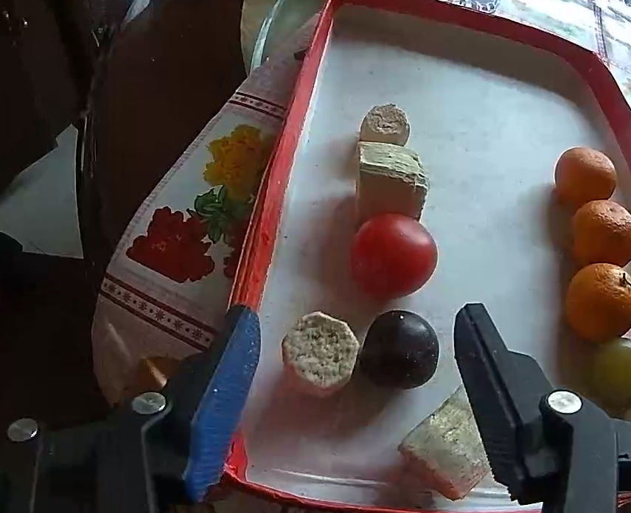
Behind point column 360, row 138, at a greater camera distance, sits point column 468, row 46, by 63 millimeters.
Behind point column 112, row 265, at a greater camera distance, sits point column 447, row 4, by 79 millimeters.
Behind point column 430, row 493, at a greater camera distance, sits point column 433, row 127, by 99 millimeters.
